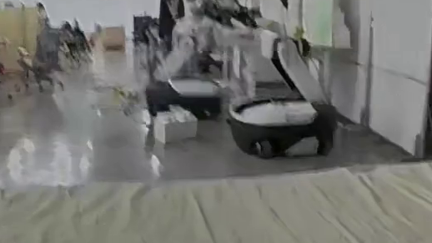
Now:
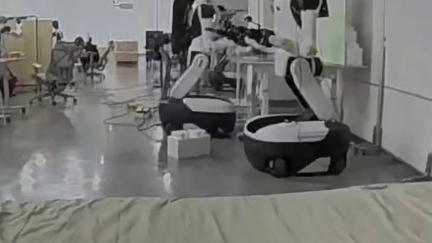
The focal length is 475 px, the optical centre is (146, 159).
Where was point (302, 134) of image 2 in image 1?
[289, 116]
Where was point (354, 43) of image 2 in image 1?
[342, 24]
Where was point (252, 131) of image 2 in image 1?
[239, 113]
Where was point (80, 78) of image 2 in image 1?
[67, 62]
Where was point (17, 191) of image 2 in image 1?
[5, 177]
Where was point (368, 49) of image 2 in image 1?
[355, 30]
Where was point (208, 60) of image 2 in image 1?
[193, 43]
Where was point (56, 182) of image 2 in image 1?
[44, 167]
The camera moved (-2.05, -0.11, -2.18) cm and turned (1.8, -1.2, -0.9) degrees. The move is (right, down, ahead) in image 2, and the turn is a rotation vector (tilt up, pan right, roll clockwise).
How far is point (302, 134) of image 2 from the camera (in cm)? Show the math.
Match in image 1: (289, 116)
Lens distortion: too large to triangulate
Depth ~ 297.9 cm
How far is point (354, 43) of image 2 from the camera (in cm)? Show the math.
Match in image 1: (342, 24)
Lens distortion: too large to triangulate
Depth ~ 373.5 cm
